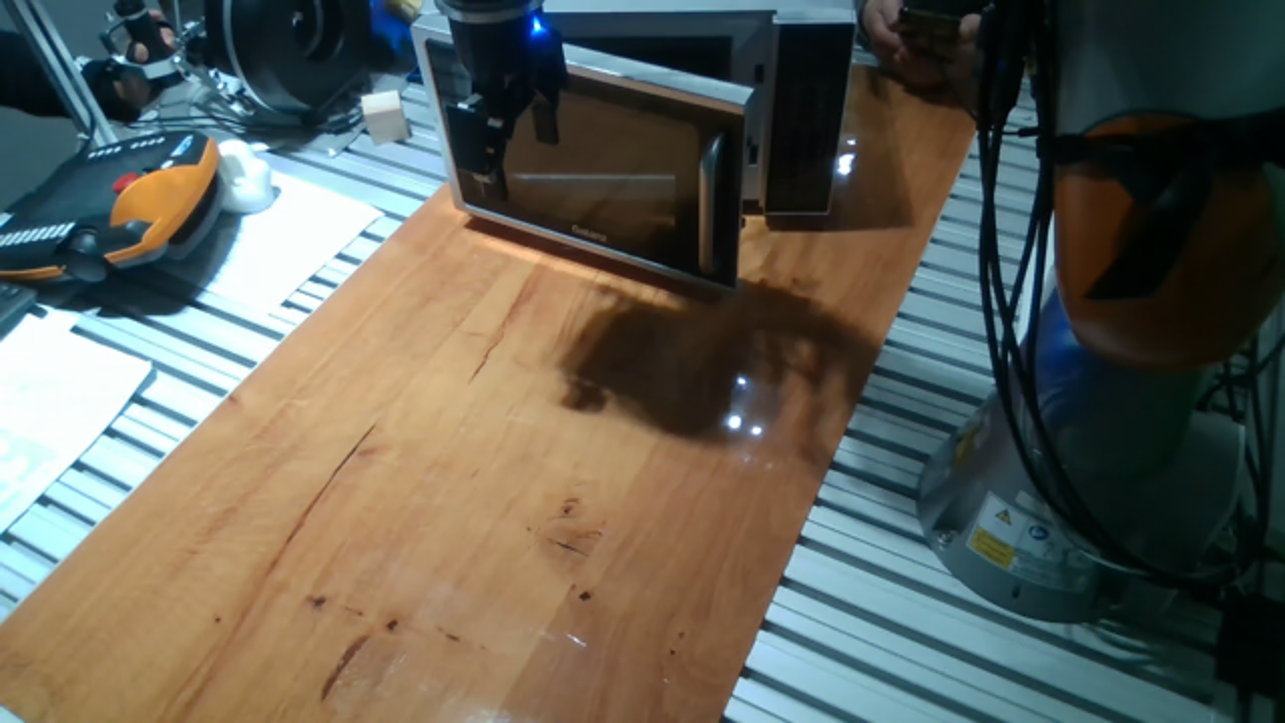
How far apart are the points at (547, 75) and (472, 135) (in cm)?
14.0
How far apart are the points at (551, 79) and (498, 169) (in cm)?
11.2
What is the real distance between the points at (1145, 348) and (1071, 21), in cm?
17.9
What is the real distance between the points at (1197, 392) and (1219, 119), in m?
0.152
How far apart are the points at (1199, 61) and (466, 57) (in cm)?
50.0
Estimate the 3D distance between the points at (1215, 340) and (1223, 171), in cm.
9.0
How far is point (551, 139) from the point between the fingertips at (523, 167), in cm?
4.4
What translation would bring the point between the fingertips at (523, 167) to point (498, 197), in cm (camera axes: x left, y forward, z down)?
1.7, -3.2, 3.3
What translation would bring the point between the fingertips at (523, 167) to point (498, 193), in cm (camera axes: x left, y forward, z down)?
1.6, -3.6, 3.0
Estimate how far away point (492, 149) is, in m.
0.765
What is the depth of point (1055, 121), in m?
0.507
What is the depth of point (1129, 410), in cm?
55.0
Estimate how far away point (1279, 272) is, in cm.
47.7
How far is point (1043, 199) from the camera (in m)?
0.530
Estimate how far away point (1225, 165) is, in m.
0.455
